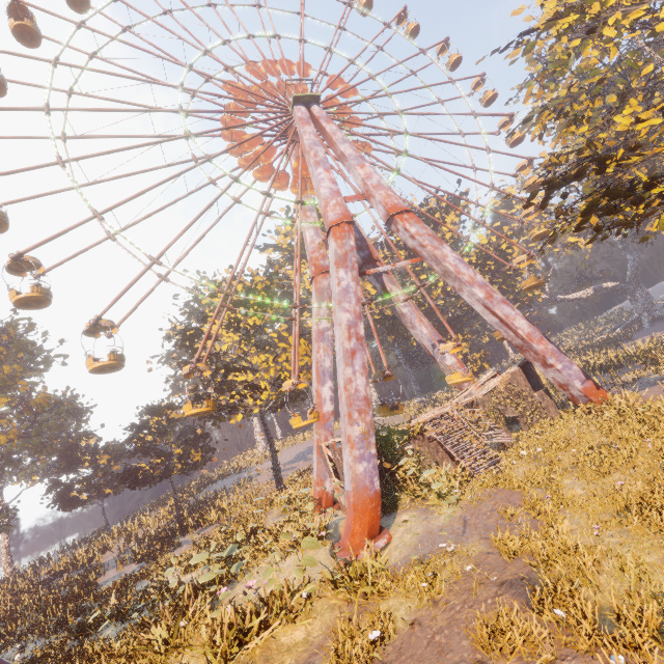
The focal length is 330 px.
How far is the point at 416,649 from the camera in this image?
22.6 ft

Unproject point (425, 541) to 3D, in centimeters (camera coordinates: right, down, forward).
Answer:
(335, 746, 1185)

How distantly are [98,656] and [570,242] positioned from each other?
217ft

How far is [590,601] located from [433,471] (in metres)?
5.87

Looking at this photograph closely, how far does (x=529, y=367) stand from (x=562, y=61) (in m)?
16.0

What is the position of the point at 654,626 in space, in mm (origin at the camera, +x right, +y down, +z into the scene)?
(5068, 4627, 5223)

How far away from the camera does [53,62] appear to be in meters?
22.0

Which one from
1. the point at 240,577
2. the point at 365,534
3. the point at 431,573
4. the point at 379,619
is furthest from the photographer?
the point at 240,577

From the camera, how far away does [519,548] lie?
8719 millimetres

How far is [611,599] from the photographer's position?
6.07 m

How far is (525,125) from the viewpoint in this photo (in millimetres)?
16781

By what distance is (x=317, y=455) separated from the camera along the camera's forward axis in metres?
21.6

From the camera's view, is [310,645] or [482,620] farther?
[310,645]

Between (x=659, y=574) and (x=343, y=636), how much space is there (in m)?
6.64

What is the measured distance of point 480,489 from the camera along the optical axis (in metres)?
13.2

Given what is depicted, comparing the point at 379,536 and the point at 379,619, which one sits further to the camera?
the point at 379,536

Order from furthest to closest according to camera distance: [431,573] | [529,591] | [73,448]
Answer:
1. [73,448]
2. [431,573]
3. [529,591]

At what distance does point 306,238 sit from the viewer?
2577 centimetres

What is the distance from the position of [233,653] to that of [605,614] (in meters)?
8.37

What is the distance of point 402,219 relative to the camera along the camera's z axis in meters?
20.9

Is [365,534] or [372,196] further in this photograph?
[372,196]

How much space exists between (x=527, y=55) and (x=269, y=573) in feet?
79.1

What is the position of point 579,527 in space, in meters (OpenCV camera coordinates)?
(6.70, 5.30, 8.99)
